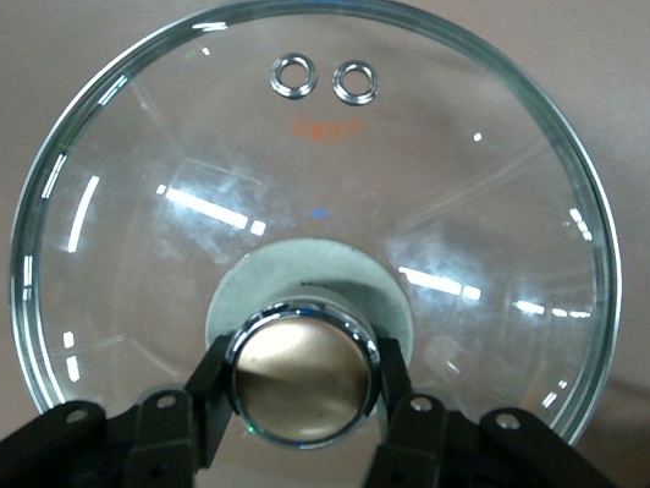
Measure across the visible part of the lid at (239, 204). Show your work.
Real size ~ 22.4 cm
Edges: (23, 192), (613, 225)
Size in the image = sqrt((613 - 23)**2 + (225 - 192)**2) = 591 px
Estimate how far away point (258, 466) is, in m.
0.34
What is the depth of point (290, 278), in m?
0.15
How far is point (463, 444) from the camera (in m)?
0.11
